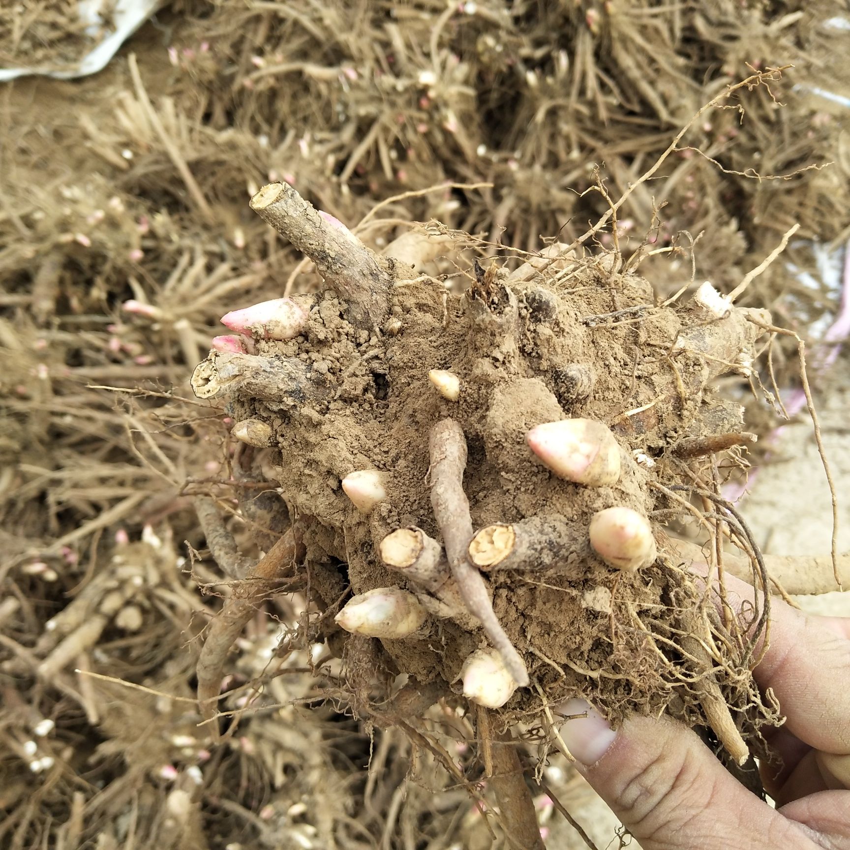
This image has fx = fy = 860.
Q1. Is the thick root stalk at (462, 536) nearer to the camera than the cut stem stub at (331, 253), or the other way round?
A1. thick root stalk

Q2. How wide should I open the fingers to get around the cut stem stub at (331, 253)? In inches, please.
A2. 0.4

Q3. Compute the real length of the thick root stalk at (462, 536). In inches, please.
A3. 2.2

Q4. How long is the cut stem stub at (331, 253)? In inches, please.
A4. 1.6

